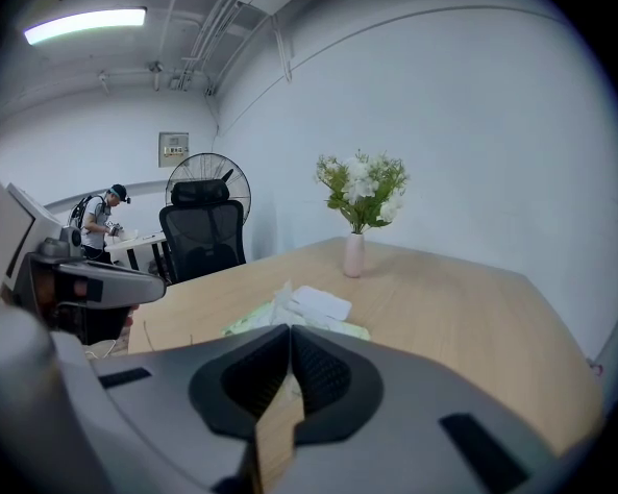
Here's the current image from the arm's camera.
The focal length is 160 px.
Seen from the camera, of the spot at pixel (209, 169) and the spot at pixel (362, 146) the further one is the spot at pixel (209, 169).
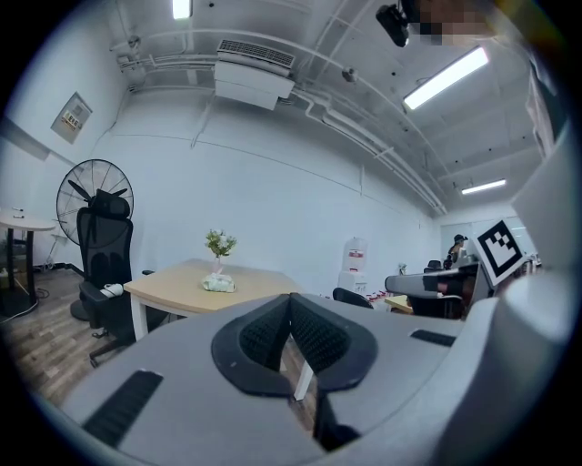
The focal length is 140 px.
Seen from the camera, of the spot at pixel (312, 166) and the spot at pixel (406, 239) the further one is the spot at pixel (406, 239).
